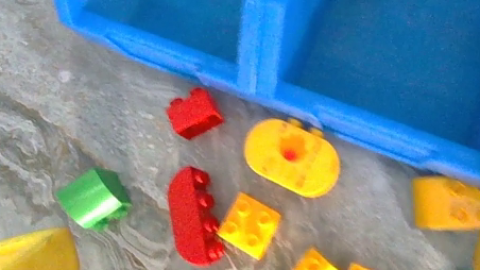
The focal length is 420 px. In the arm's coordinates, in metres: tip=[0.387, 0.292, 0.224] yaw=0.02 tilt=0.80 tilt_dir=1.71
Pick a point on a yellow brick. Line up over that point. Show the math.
Yellow brick: at (247, 228)
Going straight down, the gripper lands at: (313, 243)
Offset right in the picture: about -0.042 m
Offset up in the picture: about 0.010 m
Picture right, in the arm's axes = (cos(yaw), sin(yaw)) = (cos(0.02), sin(0.02)) = (1.000, 0.020)
Picture up, in the arm's axes = (-sin(yaw), cos(yaw)) = (-0.020, 1.000)
Move = offset right * picture right + offset up * picture up = -0.042 * (1.000, 0.020) + 0.010 * (-0.020, 1.000) = (-0.042, 0.009) m
Goal = tip + move = (0.387, 0.292) + (-0.042, 0.009) = (0.345, 0.301) m
Distance to move = sqrt((-0.042)^2 + 0.009^2) = 0.043 m
Lined up before the move (within 0.02 m)? 0.043 >= 0.02, so no
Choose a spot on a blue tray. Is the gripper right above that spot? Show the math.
Blue tray: at (467, 70)
Going straight down, the gripper lands at: (313, 243)
Offset right in the picture: about 0.118 m
Offset up in the picture: about 0.115 m
Picture right, in the arm's axes = (cos(yaw), sin(yaw)) = (cos(0.02), sin(0.02)) = (1.000, 0.020)
Picture up, in the arm's axes = (-sin(yaw), cos(yaw)) = (-0.020, 1.000)
Move = offset right * picture right + offset up * picture up = 0.118 * (1.000, 0.020) + 0.115 * (-0.020, 1.000) = (0.116, 0.117) m
Goal = tip + move = (0.387, 0.292) + (0.116, 0.117) = (0.503, 0.409) m
Distance to move = sqrt(0.116^2 + 0.117^2) = 0.165 m
Lined up (within 0.02 m)? 0.165 >= 0.02, so no
